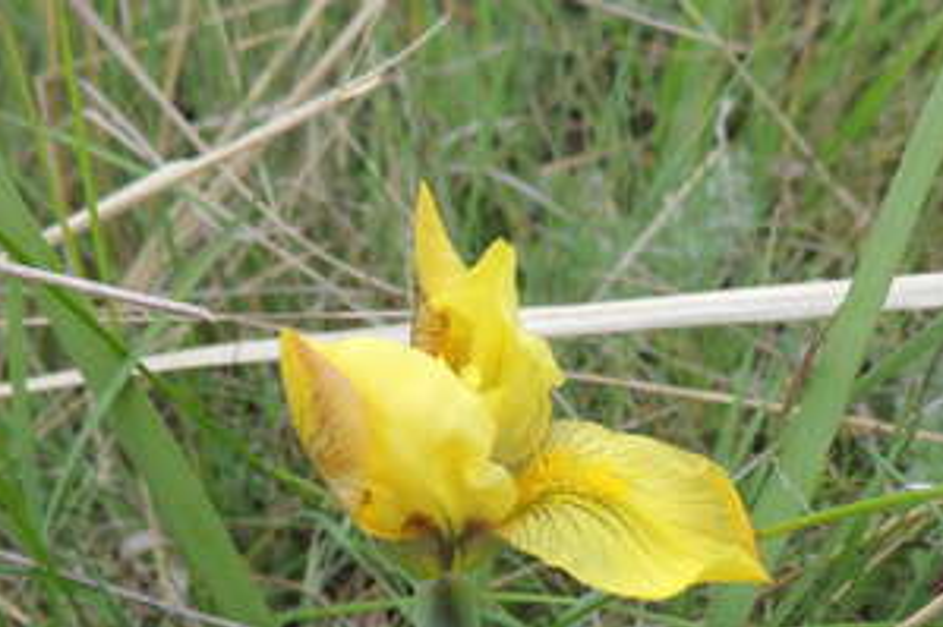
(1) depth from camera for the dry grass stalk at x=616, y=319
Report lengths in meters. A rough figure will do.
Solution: Maybe 0.24 meters.
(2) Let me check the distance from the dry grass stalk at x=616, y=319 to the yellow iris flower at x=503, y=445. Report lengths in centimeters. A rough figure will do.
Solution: Straight line: 5 centimeters.
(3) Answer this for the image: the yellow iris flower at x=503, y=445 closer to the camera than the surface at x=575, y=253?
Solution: yes
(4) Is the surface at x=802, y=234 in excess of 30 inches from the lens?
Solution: no
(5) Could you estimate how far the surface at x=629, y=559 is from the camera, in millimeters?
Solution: It's about 192 millimeters away.
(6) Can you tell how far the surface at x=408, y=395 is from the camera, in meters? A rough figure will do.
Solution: That's 0.19 meters.
